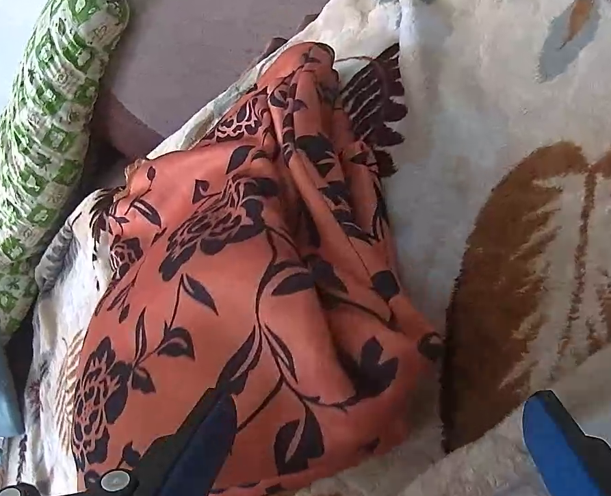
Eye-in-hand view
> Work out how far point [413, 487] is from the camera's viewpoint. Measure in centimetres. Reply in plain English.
Seen from the camera, point [413, 487] lies at a depth of 13 cm.
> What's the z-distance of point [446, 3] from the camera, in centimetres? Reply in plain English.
Point [446, 3] lies at roughly 24 cm from the camera.
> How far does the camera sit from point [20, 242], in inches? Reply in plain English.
The camera sees point [20, 242] at a depth of 20 in.
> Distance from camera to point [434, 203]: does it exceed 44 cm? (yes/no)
No
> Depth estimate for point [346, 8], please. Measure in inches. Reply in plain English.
Point [346, 8] is at a depth of 13 in.
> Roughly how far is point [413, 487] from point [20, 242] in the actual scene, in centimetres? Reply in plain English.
The 3D distance between point [413, 487] and point [20, 242] comes to 61 cm.
